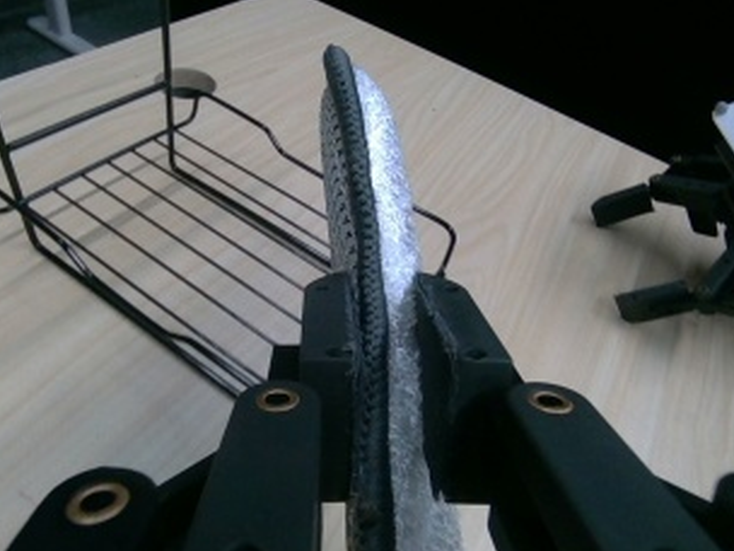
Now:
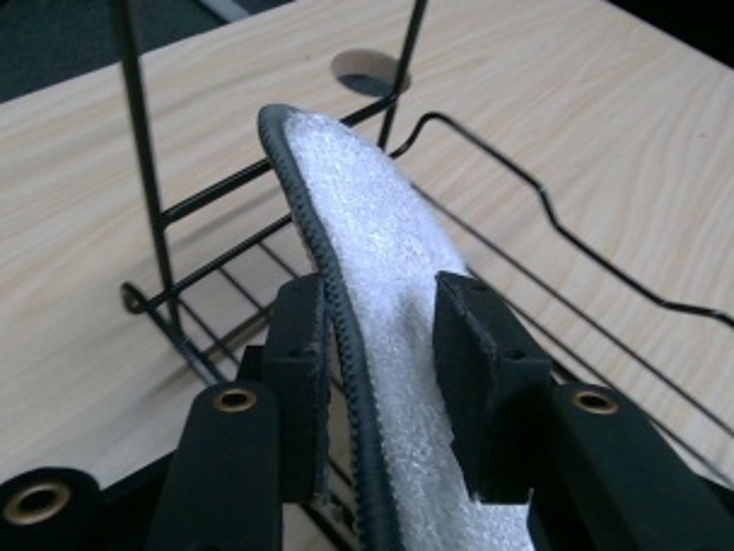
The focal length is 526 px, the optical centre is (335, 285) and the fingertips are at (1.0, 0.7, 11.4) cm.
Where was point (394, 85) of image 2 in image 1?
[165, 72]
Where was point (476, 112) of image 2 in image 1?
[264, 104]
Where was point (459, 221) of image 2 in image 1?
[244, 169]
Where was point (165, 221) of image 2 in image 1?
[9, 149]
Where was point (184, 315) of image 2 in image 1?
[37, 221]
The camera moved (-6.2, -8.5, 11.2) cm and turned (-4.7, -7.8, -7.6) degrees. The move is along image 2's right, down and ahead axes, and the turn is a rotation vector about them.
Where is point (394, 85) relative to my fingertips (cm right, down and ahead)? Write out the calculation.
Same point in image 1: (165, 72)
Lens distortion: small
With the camera's turn undone = (165, 72) rotated by (4.7, 7.8, 7.6) degrees = (268, 11)
Parallax in x = 268 - 394 = -126 px
Pixels from centre = 268 - 335 = -67 px
Depth = (focal length · move right - pixels from centre · move ahead) / parallax = (526 · (-6.2) - (-67) · 11.2) / (-126) = (-3261.2 - (-750.4)) / (-126) = -2510.8 / (-126) = 19.9 cm
Right of the camera = (x - centre x) · depth / focal length = (394 - 335) · 19.9 / 526 = 2.2 cm
Down from the camera = (y - centre y) · depth / focal length = (85 - 285) · 19.9 / 526 = -7.6 cm
From the fingertips = (right, down, depth) - fingertips = (2.2, -7.6, 19.9) - (1.0, 0.7, 11.4) = (1.2, -8.3, 8.5) cm
Is that point where the fingertips would close? no
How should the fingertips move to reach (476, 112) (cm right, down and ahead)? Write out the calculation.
Same point in image 1: (264, 104)
Lens distortion: small
With the camera's turn undone = (264, 104) rotated by (4.7, 7.8, 7.6) degrees = (363, 52)
Parallax in x = 363 - 476 = -113 px
Pixels from centre = 363 - 335 = 28 px
Depth = (focal length · move right - pixels from centre · move ahead) / parallax = (526 · (-6.2) - 28 · 11.2) / (-113) = (-3261.2 - 313.6) / (-113) = -3574.8 / (-113) = 31.6 cm
Right of the camera = (x - centre x) · depth / focal length = (476 - 335) · 31.6 / 526 = 8.5 cm
Down from the camera = (y - centre y) · depth / focal length = (112 - 285) · 31.6 / 526 = -10.4 cm
From the fingertips = (right, down, depth) - fingertips = (8.5, -10.4, 31.6) - (1.0, 0.7, 11.4) = (7.5, -11.1, 20.2) cm
Is that point where the fingertips would close? no
